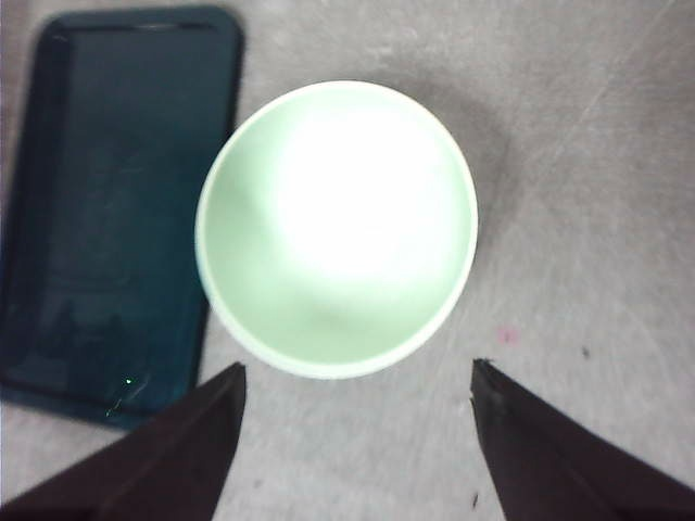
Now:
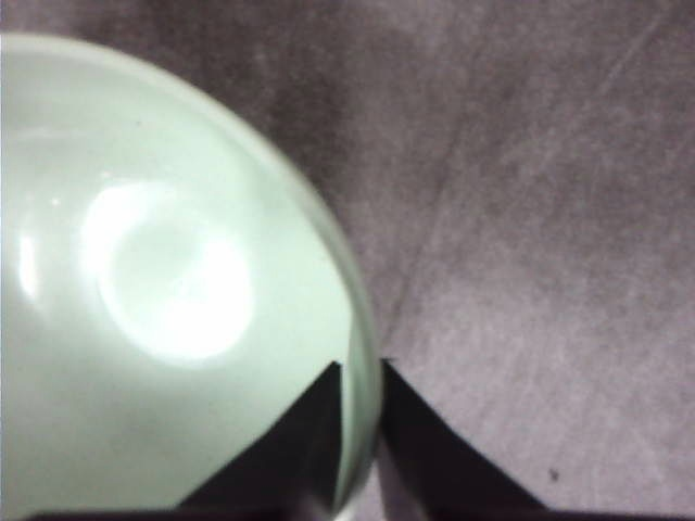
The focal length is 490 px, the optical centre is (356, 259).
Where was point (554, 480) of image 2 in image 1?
[586, 357]
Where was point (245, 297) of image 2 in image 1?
[392, 235]
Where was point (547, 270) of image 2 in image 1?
[564, 215]
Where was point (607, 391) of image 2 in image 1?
[611, 288]
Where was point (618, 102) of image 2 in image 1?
[590, 126]
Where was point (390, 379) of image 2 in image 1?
on the gripper
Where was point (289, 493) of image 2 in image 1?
on the gripper
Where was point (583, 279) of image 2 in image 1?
[585, 218]
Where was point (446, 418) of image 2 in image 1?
[511, 313]
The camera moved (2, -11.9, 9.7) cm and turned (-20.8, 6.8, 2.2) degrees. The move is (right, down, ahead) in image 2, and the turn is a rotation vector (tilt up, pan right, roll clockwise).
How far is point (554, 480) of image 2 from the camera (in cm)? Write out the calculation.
In image 1: (586, 357)
Lens distortion: small
Corrected for the turn = (586, 357) rotated by (20.8, -6.8, -2.2) degrees = (518, 169)
Shift in y = 169 - 480 = -311 px
Pixels from centre = 169 - 259 = -90 px
Depth = (focal length * move down - pixels from centre * move ahead) / shift = (490 * (-11.9) - (-90) * 9.7) / (-311) = (-5831 - (-873)) / (-311) = -4958 / (-311) = 15.9 cm
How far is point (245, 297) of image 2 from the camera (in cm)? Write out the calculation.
In image 1: (392, 235)
Lens distortion: small
Corrected for the turn = (392, 235) rotated by (20.8, -6.8, -2.2) degrees = (329, 45)
Shift in y = 45 - 297 = -252 px
Pixels from centre = 45 - 259 = -214 px
Depth = (focal length * move down - pixels from centre * move ahead) / shift = (490 * (-11.9) - (-214) * 9.7) / (-252) = (-5831 - (-2075.8)) / (-252) = -3755.2 / (-252) = 14.9 cm
